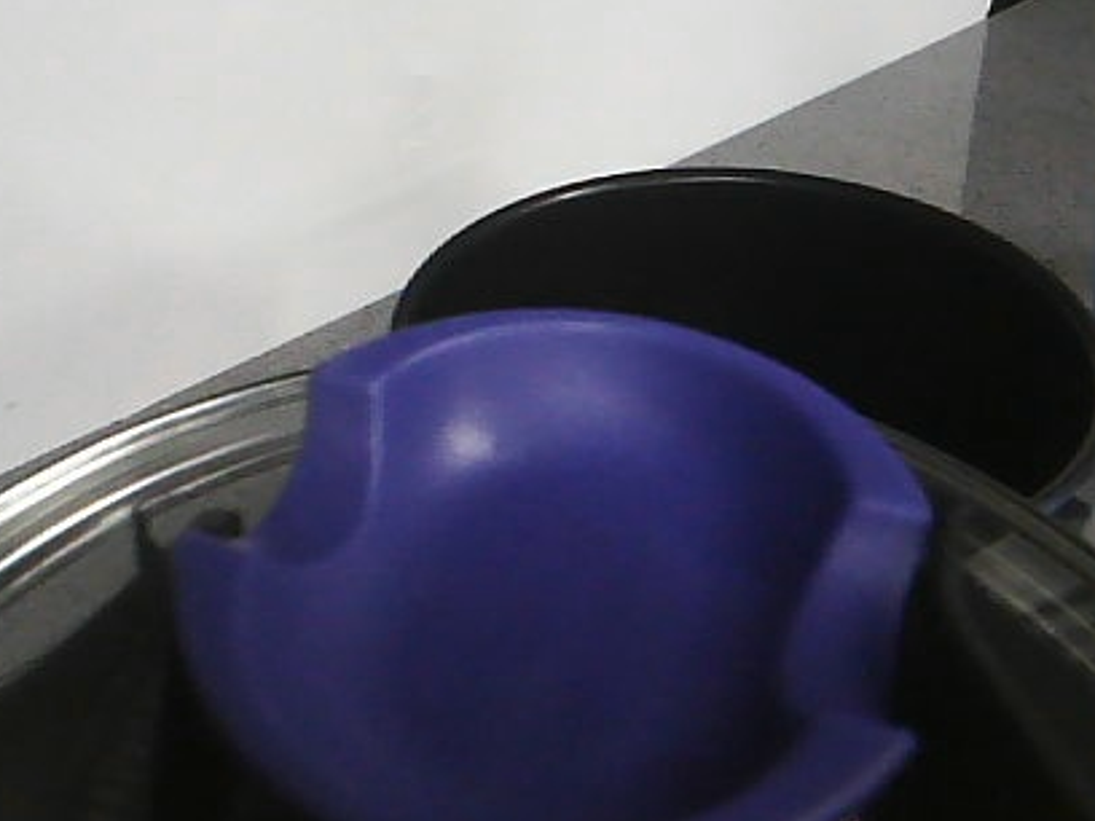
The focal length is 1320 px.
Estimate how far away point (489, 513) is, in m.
0.111
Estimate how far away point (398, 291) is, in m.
0.592
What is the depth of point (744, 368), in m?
0.116
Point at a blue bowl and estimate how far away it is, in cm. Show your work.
Pixel: (551, 631)
Edge pixels: (181, 576), (898, 630)
Span in pixels = √((898 - 181)² + (630 - 576)²) = 719 px
Physical span ≈ 5.1 cm
Distance from the camera = focal length × physical span / span in pixels = 1320 × 5.1 / 719 = 9.4 cm
